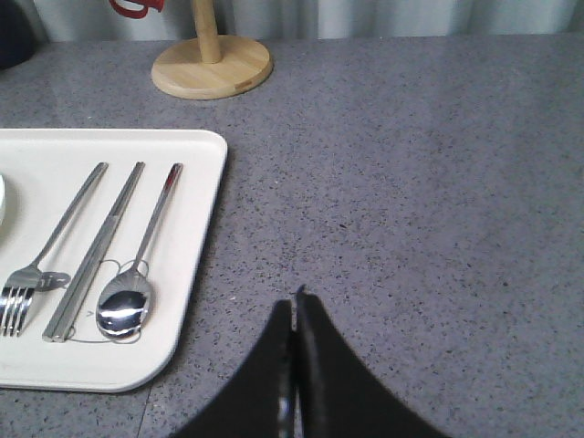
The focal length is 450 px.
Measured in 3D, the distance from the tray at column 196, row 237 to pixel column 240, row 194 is 61 millimetres.
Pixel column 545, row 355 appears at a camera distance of 287 millimetres.
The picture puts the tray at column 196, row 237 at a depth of 365 millimetres.
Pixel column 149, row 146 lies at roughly 457 millimetres from the camera.
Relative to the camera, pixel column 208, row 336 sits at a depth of 304 millimetres.
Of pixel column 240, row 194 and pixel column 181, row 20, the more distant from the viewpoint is pixel column 181, row 20.
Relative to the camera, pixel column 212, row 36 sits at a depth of 535 millimetres.
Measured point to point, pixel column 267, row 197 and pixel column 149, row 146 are 145 millimetres apart.
